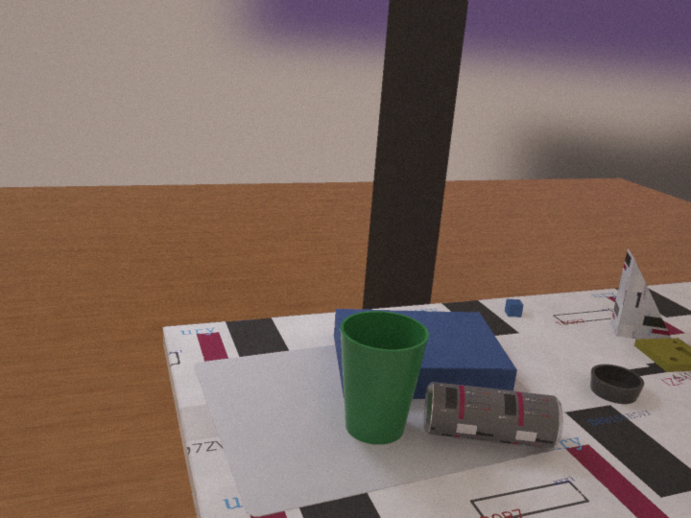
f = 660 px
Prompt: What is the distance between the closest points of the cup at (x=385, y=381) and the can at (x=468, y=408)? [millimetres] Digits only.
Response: 14

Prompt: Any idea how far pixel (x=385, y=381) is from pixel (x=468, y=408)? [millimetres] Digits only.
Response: 96

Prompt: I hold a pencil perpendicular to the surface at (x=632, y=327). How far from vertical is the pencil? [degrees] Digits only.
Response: 90

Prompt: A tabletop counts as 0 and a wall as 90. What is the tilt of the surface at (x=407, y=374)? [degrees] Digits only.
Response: 83

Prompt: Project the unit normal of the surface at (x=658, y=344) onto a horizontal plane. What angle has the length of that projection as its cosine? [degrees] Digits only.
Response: 90

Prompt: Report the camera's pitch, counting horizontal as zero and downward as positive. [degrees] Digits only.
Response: 20

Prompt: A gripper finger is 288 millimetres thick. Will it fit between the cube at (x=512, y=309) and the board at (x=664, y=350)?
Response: nope

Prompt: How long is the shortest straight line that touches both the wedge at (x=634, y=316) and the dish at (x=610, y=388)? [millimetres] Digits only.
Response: 139

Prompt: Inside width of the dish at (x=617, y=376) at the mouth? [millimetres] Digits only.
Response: 53

